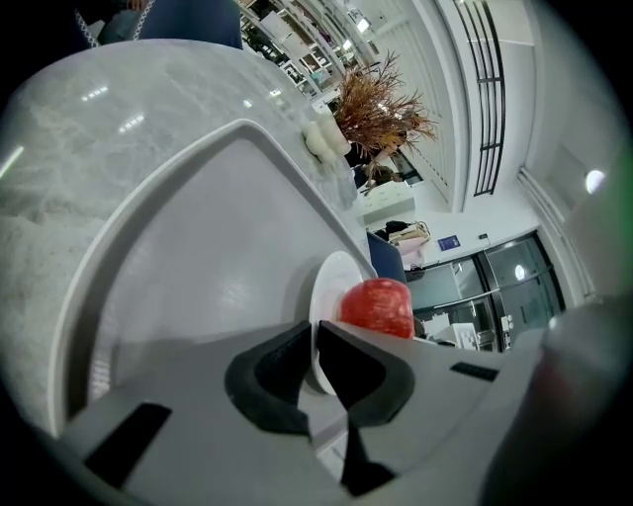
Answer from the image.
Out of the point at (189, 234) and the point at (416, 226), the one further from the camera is the point at (416, 226).
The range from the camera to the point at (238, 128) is 98 millimeters.
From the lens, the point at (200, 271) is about 73 millimeters away.
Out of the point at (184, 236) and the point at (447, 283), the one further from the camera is the point at (447, 283).
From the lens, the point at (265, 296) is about 108 millimeters away.
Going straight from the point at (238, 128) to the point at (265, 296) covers 141 millimeters.
